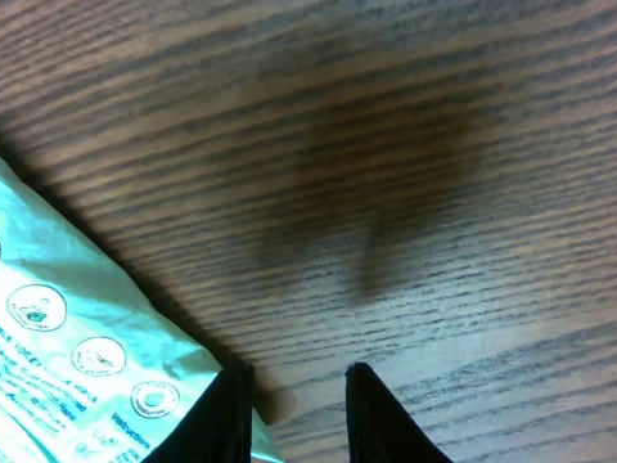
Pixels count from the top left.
The depth of pixel <100, 259> is 106 mm.
The distance of pixel <352, 115> from pixel <270, 143> is about 20 mm.
The 3D distance between pixel <135, 135> and pixel <220, 234> comes to 32 mm.
In camera coordinates, pixel <135, 135> has a depth of 101 mm.
Pixel <392, 210> lies at roughly 101 mm from the camera.
From the lens, pixel <270, 143> is about 98 mm away.
